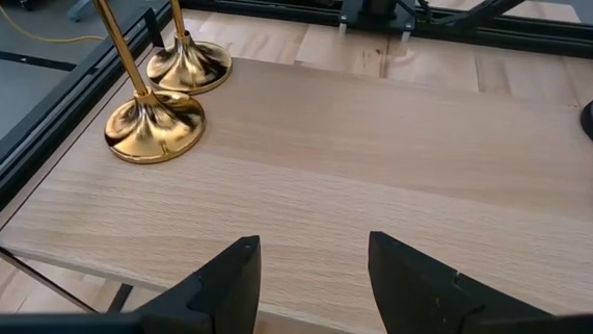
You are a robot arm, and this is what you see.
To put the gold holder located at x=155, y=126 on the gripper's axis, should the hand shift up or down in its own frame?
Up
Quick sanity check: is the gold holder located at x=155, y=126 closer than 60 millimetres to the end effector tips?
No
